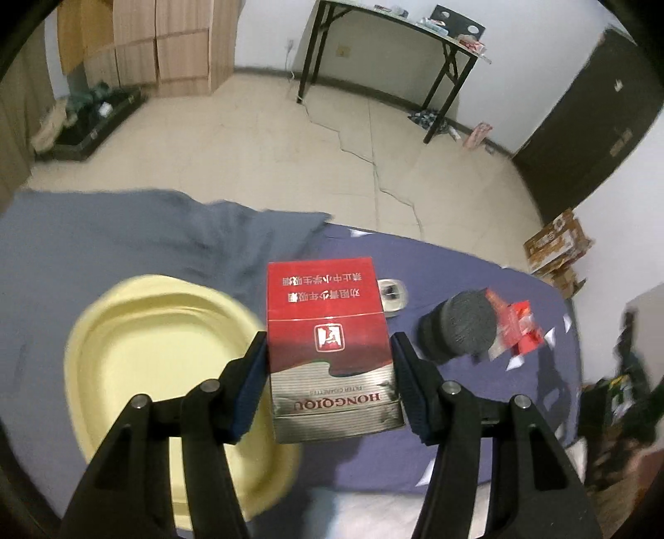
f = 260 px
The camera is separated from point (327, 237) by 33.8 cm.
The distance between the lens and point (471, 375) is 30.5 cm.
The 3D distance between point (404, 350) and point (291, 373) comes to 4.7 cm.
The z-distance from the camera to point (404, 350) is 9.7 cm.
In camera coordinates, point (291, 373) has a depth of 9.8 cm.
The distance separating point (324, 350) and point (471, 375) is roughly 31.4 cm.
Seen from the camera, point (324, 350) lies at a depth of 10.3 cm.
